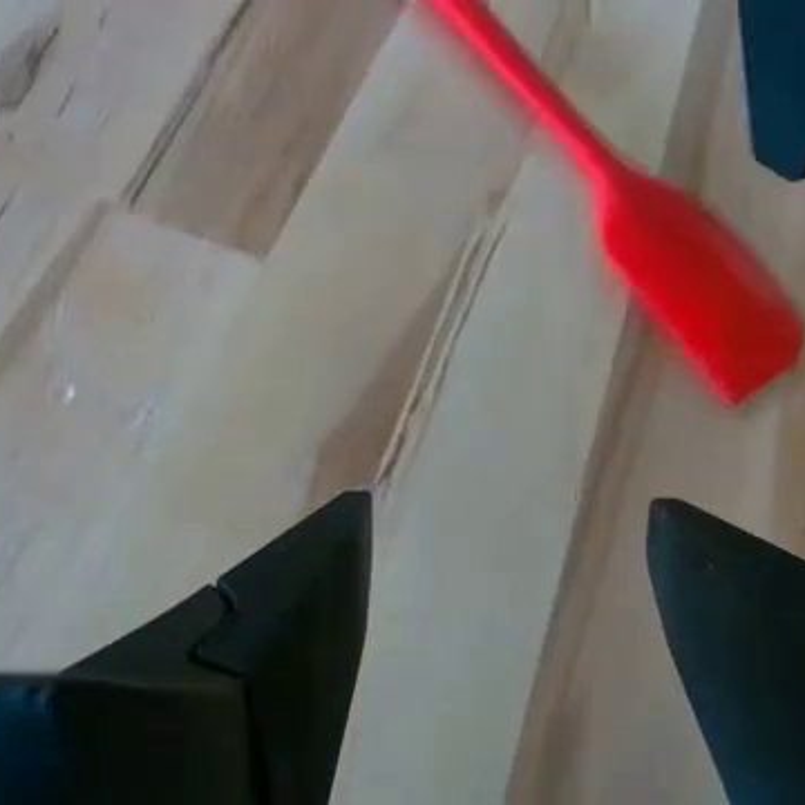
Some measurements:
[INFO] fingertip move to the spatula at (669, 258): 50 mm right, 28 mm up and 95 mm forward
